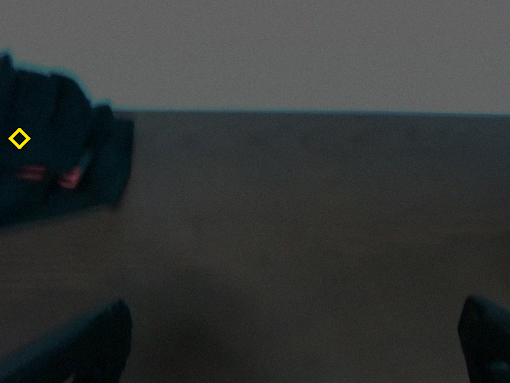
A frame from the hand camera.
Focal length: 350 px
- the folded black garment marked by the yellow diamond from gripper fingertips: 394mm
